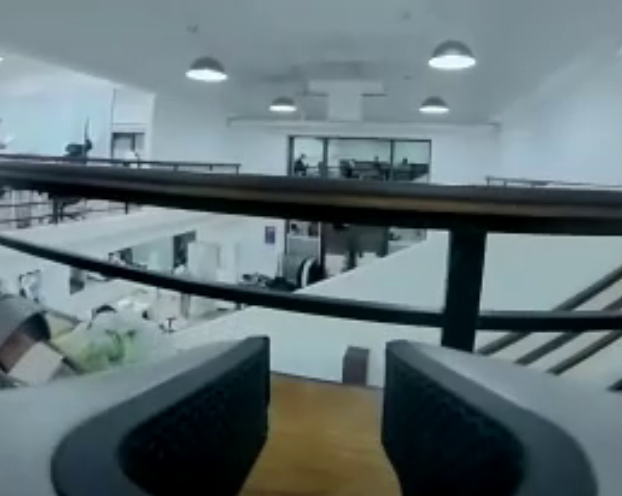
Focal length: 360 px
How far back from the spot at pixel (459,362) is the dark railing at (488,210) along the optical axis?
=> ~46.7 cm
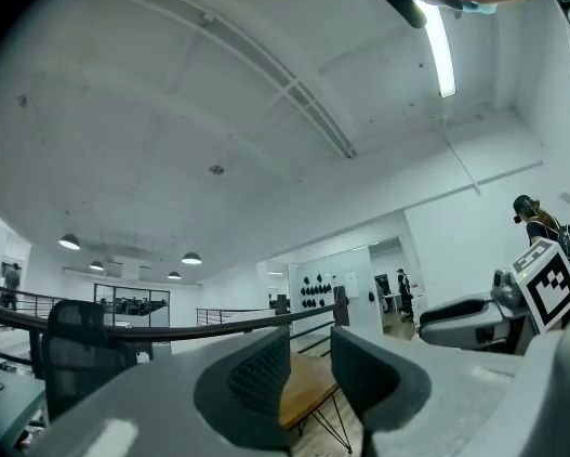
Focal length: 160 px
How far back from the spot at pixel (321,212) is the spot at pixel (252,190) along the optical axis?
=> ~84.7 cm
